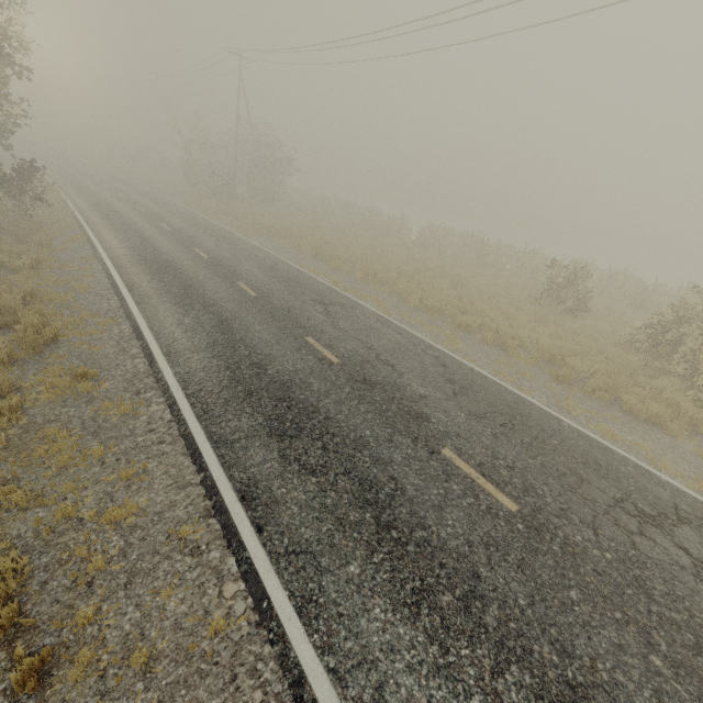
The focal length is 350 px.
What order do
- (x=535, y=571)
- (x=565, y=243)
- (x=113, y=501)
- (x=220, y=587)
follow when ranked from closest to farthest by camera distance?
(x=220, y=587) → (x=535, y=571) → (x=113, y=501) → (x=565, y=243)

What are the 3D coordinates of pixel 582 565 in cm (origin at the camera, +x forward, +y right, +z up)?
(484, 318, -294)

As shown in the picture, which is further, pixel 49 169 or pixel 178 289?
pixel 49 169

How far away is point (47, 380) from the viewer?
23.4 ft

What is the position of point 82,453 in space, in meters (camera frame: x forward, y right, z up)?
(5.68, -4.34, -1.64)

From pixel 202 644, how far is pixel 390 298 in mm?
12792

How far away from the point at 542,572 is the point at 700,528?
3391 mm

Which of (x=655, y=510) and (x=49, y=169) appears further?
(x=49, y=169)

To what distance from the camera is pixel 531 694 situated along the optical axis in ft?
11.6

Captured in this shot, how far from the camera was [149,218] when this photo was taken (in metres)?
21.2

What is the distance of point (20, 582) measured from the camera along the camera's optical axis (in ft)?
13.0

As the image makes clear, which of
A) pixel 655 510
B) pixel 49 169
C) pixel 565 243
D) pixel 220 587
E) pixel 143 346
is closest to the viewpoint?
pixel 220 587

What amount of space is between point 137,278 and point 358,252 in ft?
39.1

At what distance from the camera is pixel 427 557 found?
4.67m

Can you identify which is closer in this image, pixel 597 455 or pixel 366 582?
pixel 366 582

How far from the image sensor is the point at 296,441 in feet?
20.6

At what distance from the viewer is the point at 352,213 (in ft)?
107

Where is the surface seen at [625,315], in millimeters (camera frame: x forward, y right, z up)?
(17312, 13498, 1758)

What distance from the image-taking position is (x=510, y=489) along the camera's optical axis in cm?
589

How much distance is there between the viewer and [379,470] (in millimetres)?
5879

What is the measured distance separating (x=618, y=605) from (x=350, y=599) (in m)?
3.38
